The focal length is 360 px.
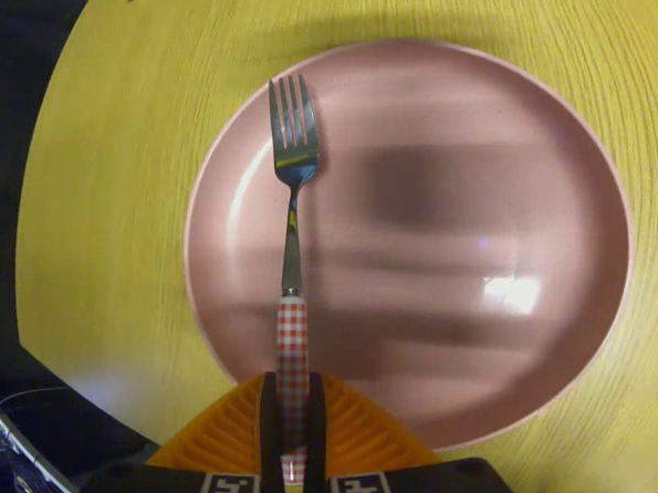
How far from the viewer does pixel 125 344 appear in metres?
0.252

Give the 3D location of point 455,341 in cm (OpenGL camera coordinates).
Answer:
(6.1, -5.2, -16.2)

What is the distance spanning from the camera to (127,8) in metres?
0.282

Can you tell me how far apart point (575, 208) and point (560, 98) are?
55 millimetres

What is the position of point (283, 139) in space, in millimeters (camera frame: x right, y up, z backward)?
(-22, 62, -176)

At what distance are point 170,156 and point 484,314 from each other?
229 mm

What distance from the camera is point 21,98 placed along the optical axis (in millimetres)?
530

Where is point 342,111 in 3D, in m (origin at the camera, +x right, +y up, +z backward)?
(0.008, 0.082, -0.180)

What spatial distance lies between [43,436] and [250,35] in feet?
3.532

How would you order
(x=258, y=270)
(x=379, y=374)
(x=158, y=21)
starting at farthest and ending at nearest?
(x=158, y=21)
(x=258, y=270)
(x=379, y=374)

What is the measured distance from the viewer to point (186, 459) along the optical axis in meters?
0.076

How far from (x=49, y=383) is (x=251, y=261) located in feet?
2.931

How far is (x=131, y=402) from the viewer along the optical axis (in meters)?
0.253

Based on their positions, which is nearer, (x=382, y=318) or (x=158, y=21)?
(x=382, y=318)

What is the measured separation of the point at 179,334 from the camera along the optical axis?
228 millimetres

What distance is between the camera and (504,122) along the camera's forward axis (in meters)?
0.149

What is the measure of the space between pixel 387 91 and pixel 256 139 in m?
0.076

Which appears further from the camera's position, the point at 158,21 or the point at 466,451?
the point at 158,21

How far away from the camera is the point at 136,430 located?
25.2 centimetres

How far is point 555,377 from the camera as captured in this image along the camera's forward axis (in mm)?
128

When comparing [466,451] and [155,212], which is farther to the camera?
[155,212]

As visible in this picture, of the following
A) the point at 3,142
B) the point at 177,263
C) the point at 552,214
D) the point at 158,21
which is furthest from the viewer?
the point at 3,142

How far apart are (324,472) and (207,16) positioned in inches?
13.33
